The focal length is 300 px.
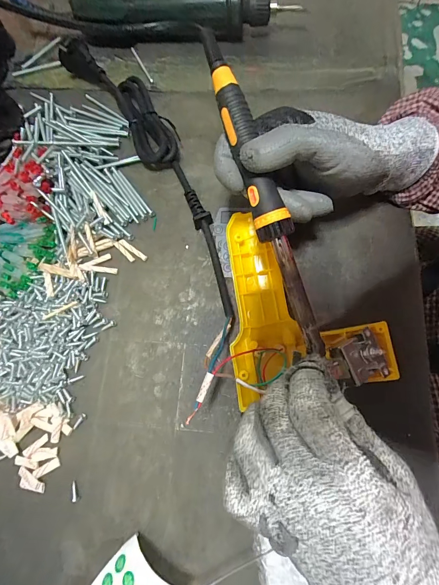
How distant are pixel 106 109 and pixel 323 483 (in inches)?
14.78

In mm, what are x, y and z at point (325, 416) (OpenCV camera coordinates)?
(49, 57, 139)

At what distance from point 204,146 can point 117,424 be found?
0.274 m

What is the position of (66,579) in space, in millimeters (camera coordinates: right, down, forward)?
(-111, 209, 224)

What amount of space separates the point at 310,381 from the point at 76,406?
0.656 feet

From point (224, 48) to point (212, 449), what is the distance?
405mm

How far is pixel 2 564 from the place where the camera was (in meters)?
0.234

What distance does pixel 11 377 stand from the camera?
258mm

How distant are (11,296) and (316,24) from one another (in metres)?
0.435

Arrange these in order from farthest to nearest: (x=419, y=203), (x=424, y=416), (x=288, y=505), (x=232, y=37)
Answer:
1. (x=232, y=37)
2. (x=419, y=203)
3. (x=424, y=416)
4. (x=288, y=505)

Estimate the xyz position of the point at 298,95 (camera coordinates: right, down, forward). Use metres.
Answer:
(0.084, -0.209, 0.320)

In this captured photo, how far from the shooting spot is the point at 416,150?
8.77 inches

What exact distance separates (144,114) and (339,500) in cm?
34.5

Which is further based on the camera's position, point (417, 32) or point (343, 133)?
point (417, 32)

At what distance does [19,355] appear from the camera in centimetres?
26.0

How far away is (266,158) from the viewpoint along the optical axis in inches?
7.21

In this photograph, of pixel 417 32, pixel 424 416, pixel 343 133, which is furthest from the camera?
pixel 417 32

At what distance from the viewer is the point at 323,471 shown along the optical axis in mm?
138

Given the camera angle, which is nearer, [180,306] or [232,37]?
[180,306]

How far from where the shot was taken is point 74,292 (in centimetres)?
27.4

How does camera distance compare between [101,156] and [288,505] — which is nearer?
[288,505]

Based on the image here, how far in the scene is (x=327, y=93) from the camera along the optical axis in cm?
31.5

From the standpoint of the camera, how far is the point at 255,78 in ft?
1.063
